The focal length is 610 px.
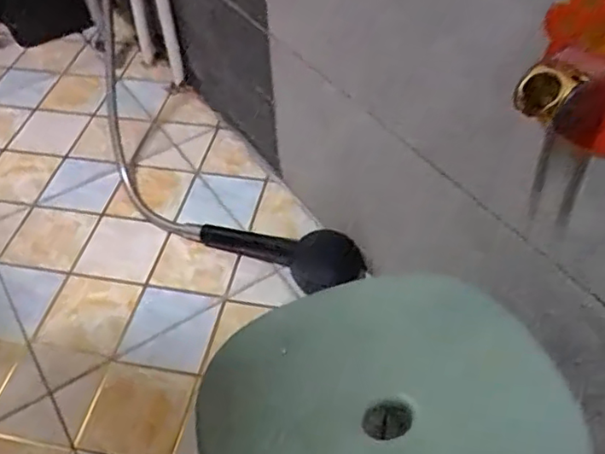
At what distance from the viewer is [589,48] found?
0.374 meters

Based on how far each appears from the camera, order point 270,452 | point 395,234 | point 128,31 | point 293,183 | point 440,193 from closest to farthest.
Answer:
point 270,452, point 440,193, point 395,234, point 293,183, point 128,31

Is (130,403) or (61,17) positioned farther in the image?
(61,17)

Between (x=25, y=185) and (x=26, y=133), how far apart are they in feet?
0.454

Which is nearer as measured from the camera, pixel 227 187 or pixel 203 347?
pixel 203 347

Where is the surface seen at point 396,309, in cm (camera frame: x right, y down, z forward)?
(7.4, 6.5, 48.0)

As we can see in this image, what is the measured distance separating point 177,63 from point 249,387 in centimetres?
73.5

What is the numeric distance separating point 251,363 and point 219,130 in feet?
1.926

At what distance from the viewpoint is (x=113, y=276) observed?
2.601 ft

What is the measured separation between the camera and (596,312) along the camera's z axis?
46.3 cm

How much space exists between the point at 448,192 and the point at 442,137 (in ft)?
0.184

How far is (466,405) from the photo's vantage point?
431 mm

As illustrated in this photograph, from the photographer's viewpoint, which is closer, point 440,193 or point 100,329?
point 440,193

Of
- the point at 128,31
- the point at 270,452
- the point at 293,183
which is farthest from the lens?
the point at 128,31

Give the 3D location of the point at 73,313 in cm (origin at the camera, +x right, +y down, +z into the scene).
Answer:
(-28.7, 10.9, 76.9)

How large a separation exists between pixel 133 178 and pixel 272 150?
20.8cm

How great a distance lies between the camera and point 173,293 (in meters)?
0.779

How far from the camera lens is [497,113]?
1.614 ft

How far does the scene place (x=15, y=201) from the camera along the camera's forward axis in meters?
0.901

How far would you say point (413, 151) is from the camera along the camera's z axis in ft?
1.956

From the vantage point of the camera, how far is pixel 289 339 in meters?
0.474

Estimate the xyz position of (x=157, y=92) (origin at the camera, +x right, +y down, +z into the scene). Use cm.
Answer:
(-24.6, -22.8, 103.8)

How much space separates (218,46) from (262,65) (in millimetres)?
126
